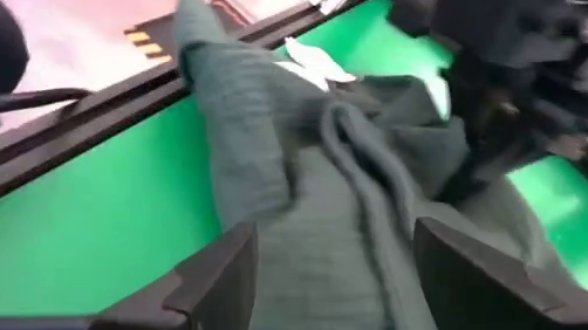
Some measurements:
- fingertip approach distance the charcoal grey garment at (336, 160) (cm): 9.4
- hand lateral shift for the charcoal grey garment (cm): right 1.0
